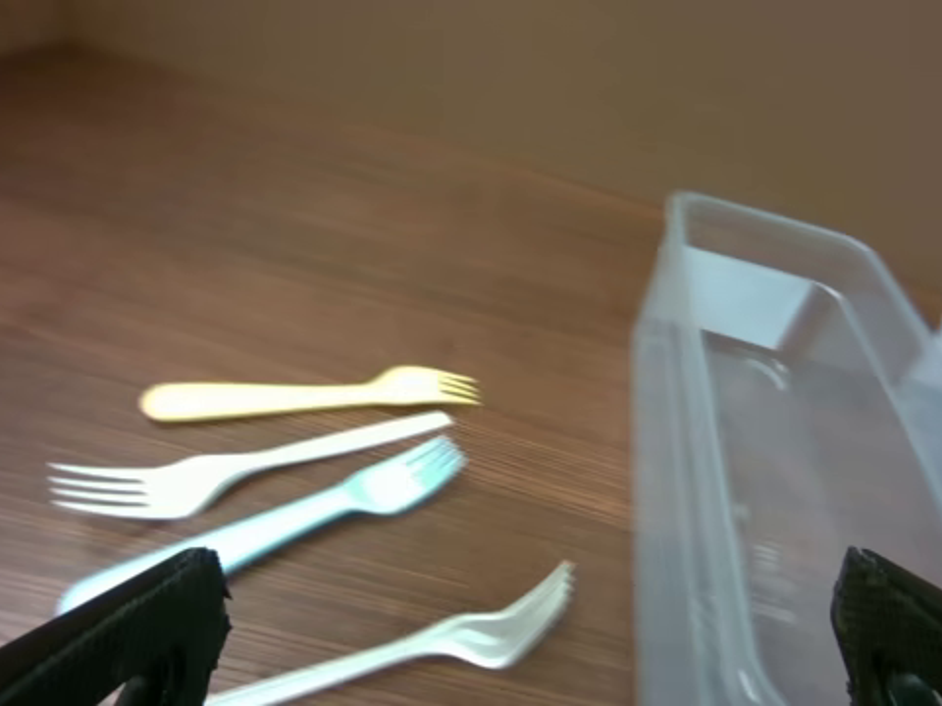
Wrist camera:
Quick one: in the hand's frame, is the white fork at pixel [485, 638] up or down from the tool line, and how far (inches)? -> down: 5.3in
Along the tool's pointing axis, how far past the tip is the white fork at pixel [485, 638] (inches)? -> ~4.0in
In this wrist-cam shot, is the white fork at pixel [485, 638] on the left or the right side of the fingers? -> left
